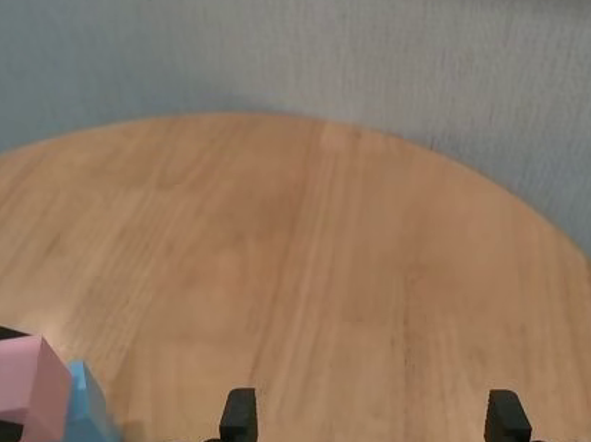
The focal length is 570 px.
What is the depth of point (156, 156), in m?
0.465
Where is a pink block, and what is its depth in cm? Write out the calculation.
Location: (12, 381)
Opposite edges: (2, 420), (28, 337)
Span in pixels = sqrt((28 - 2)^2 + (420 - 337)^2) = 87 px
Actual span: about 3.1 cm
Distance = focal length * actual span / span in pixels = 570 * 3.1 / 87 = 20.3 cm
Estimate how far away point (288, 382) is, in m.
0.310
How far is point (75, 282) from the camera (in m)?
0.370
